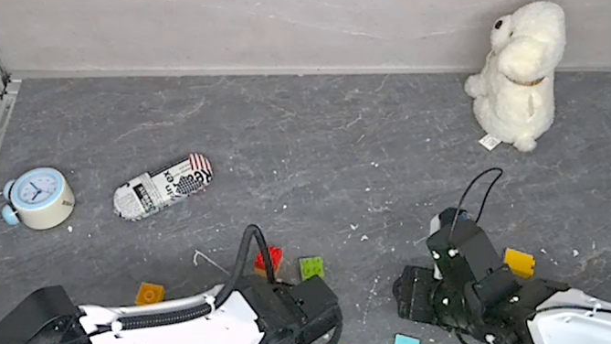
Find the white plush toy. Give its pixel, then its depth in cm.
(514, 93), 106.6 cm
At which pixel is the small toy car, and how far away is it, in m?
(147, 194), 1.026 m
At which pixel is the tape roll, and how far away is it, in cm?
(41, 199), 101.0 cm
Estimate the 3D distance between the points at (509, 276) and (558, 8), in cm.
50.0
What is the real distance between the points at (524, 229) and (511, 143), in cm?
15.4
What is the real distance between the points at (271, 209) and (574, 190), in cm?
48.9
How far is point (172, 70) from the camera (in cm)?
126.3
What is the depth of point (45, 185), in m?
1.03
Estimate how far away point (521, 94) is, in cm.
106.6
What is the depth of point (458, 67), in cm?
126.3
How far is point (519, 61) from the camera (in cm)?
100.9
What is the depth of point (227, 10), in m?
1.17
